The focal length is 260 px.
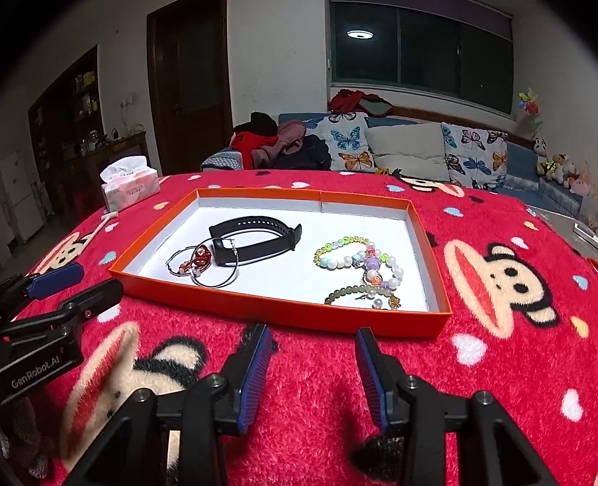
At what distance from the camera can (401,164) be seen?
156.9cm

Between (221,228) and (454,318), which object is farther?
(221,228)

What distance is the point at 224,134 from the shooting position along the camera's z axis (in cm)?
216.5

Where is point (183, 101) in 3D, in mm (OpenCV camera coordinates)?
(-1186, -1465, 2127)

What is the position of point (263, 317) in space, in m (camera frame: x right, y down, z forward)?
(-0.027, 0.055, 0.182)

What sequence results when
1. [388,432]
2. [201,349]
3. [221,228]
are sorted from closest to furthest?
[388,432] < [201,349] < [221,228]

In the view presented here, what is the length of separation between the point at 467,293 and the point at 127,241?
17.01 inches

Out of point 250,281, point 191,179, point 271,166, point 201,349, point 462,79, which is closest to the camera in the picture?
point 201,349

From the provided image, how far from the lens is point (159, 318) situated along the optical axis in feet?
0.63

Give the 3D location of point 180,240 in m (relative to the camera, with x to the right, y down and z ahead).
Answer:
(-0.146, -0.005, 0.291)

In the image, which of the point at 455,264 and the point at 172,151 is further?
the point at 172,151

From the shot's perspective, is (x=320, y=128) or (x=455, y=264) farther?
(x=320, y=128)

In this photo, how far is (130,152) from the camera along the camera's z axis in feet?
7.13

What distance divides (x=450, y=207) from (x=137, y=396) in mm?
430

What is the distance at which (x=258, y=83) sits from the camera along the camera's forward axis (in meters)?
1.79

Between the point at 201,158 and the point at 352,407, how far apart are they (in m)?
2.66

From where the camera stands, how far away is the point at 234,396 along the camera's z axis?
0.07 metres

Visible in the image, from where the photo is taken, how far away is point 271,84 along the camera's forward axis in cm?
178.6

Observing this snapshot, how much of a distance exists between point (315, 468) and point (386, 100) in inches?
105.65

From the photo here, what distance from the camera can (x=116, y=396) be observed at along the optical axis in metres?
0.12

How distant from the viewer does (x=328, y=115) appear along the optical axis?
5.551ft

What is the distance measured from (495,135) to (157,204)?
2.19m

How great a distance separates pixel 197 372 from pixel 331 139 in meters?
1.73
